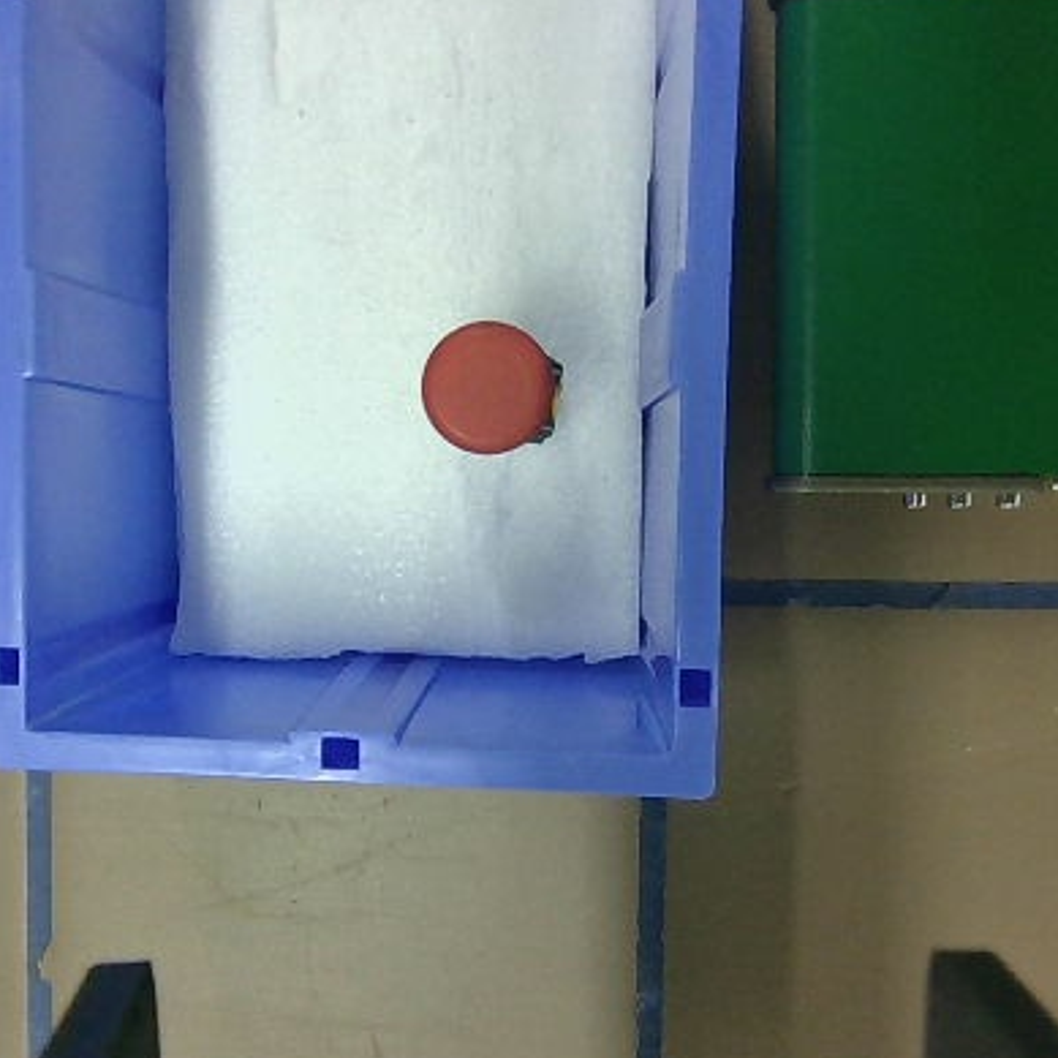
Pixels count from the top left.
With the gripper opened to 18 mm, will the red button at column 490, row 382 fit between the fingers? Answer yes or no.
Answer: no
